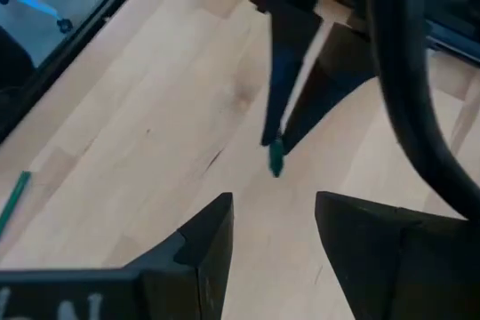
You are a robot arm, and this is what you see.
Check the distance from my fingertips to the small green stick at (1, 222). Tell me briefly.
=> The small green stick at (1, 222) lies roughly 358 millimetres from the fingertips.
